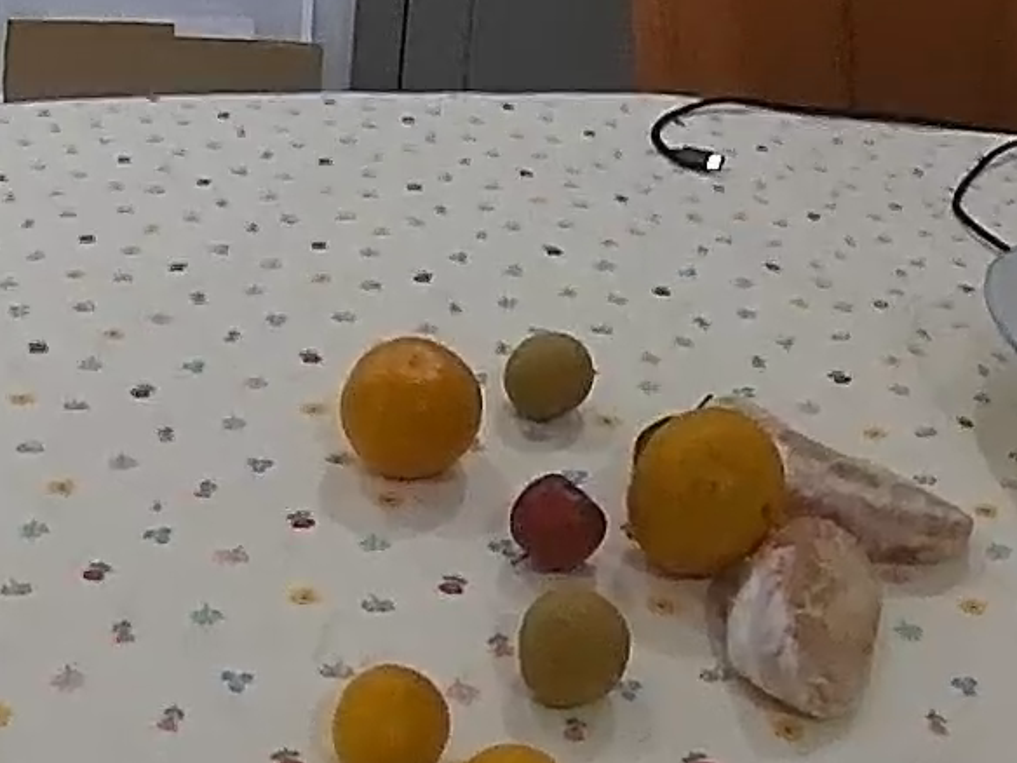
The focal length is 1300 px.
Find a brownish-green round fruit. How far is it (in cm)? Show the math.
Position in the image: (572, 640)
Edges: (573, 584), (573, 708)
Size in the image = 708 - 584 = 124 px
Actual size ≈ 2.8 cm
Depth = focal length × actual size / size in the image = 1300 × 2.8 / 124 = 29.4 cm
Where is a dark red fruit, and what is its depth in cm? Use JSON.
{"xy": [552, 521], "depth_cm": 32.4}
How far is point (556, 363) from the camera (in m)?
0.385
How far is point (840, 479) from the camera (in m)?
0.346
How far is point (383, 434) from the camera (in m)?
0.346
